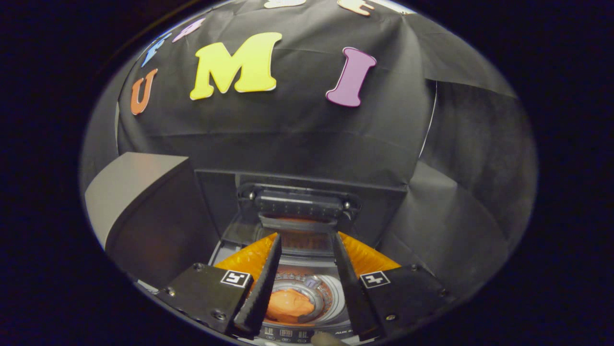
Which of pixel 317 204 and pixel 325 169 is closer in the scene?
pixel 317 204

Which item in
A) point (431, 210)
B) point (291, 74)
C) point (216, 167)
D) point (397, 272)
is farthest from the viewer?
point (216, 167)

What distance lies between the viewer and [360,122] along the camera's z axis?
0.54m

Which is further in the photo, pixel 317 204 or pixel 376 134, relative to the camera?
pixel 376 134

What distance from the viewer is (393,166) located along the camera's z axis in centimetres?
60.3

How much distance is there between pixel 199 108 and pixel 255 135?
28.4 centimetres

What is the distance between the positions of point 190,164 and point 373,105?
617 mm

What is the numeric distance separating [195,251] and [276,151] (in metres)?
0.49

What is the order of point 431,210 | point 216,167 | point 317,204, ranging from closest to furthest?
point 317,204 < point 431,210 < point 216,167

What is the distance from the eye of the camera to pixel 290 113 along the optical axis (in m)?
0.50

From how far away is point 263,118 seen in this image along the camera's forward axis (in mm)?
499

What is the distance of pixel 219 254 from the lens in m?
0.26

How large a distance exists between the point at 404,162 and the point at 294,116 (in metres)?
0.51

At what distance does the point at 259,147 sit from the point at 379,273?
58.8 cm

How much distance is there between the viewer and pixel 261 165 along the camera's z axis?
0.62 m

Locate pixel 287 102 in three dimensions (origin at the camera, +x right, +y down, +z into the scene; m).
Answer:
(-0.082, -0.287, 0.472)

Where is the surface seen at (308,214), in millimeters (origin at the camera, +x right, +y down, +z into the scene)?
(-4, 61, 207)

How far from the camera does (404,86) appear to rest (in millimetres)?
433

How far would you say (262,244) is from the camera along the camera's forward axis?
11.7 centimetres

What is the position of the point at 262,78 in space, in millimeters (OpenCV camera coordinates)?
(-163, -366, 395)

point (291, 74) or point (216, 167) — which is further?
point (216, 167)

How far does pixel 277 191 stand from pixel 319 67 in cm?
48.5

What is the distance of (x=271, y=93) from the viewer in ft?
1.45
